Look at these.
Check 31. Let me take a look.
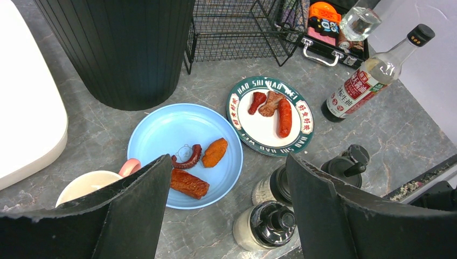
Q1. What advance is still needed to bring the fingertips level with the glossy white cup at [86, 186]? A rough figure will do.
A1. 5 cm

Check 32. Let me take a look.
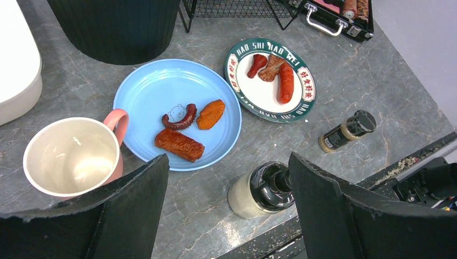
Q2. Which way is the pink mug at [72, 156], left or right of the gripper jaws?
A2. left

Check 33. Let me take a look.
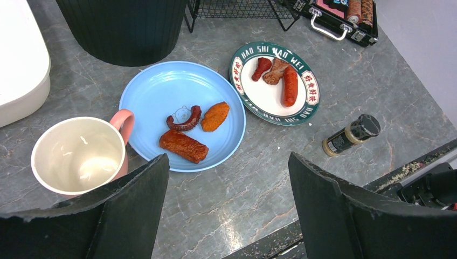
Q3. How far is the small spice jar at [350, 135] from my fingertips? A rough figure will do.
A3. 32 cm

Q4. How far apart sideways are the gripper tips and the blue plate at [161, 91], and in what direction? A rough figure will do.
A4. left 12 cm

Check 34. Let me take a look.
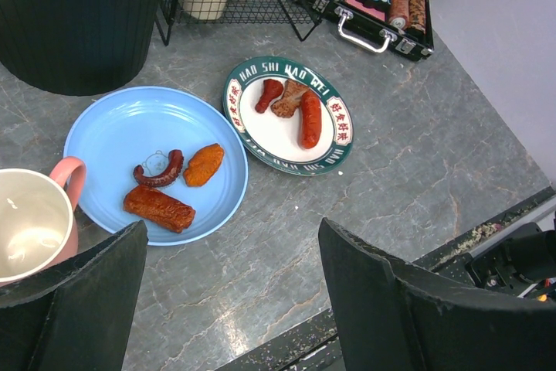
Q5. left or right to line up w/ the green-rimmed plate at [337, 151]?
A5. right

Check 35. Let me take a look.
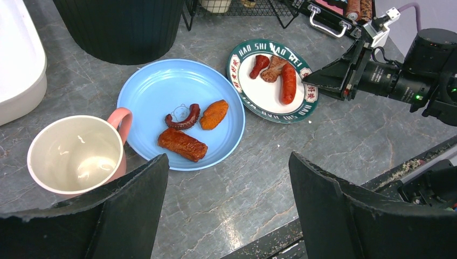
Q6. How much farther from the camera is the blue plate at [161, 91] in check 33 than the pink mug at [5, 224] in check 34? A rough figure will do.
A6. 12 cm

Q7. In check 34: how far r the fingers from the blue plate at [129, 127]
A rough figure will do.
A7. 29 cm

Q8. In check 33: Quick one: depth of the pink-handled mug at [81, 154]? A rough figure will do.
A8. 29 cm

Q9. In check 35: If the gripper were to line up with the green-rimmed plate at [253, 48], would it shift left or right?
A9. right

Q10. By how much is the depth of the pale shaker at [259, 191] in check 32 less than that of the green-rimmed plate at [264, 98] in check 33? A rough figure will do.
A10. 19 cm

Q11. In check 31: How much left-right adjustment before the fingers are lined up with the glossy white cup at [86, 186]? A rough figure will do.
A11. left 18 cm

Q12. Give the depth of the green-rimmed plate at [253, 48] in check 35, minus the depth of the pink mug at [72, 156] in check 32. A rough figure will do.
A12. 21 cm

